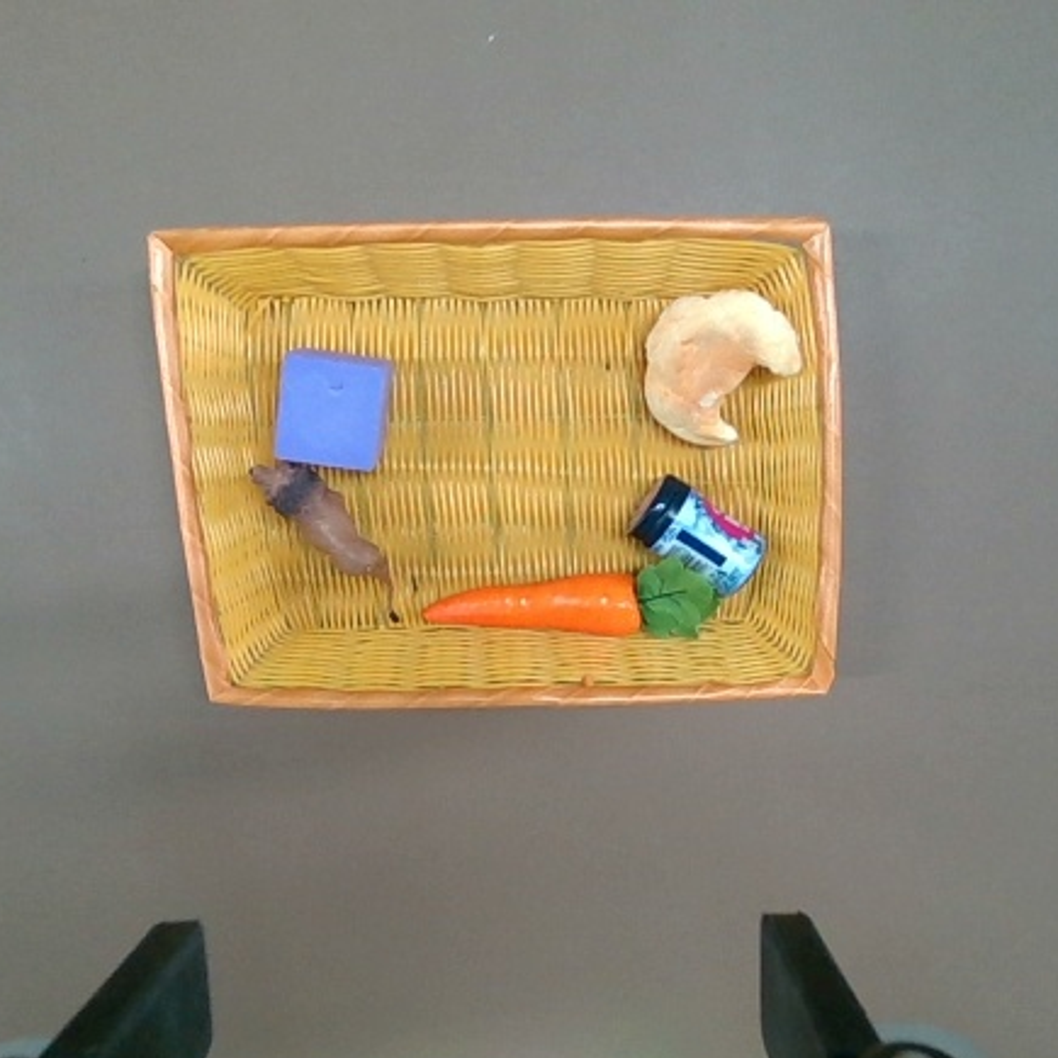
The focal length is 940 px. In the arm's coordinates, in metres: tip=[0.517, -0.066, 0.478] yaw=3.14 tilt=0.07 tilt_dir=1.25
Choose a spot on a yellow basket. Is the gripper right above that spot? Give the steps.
Yellow basket: pixel (526, 448)
Where the gripper would land: (541, 558)
Gap right in the picture: about -0.008 m
Gap up in the picture: about 0.068 m
Picture right, in the arm's axes = (cos(yaw), sin(yaw)) = (cos(3.14), sin(3.14)) = (-1.000, 0.002)
Picture up, in the arm's axes = (-sin(yaw), cos(yaw)) = (-0.002, -1.000)
Move = gap right * picture right + gap up * picture up = -0.008 * (-1.000, 0.002) + 0.068 * (-0.002, -1.000) = (0.008, -0.068) m
Goal = tip + move = (0.517, -0.066) + (0.008, -0.068) = (0.525, -0.134) m
Length of the move = sqrt(0.008^2 + (-0.068)^2) = 0.068 m
Lined up (within 0.02 m)? 0.068 >= 0.02, so no
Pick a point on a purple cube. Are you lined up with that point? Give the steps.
Purple cube: pixel (331, 424)
Where the gripper would land: (541, 558)
Gap right in the picture: about -0.119 m
Gap up in the picture: about 0.085 m
Picture right, in the arm's axes = (cos(yaw), sin(yaw)) = (cos(3.14), sin(3.14)) = (-1.000, 0.002)
Picture up, in the arm's axes = (-sin(yaw), cos(yaw)) = (-0.002, -1.000)
Move = gap right * picture right + gap up * picture up = -0.119 * (-1.000, 0.002) + 0.085 * (-0.002, -1.000) = (0.119, -0.085) m
Goal = tip + move = (0.517, -0.066) + (0.119, -0.085) = (0.636, -0.151) m
Length of the move = sqrt(0.119^2 + (-0.085)^2) = 0.146 m
Lined up (within 0.02 m)? 0.146 >= 0.02, so no
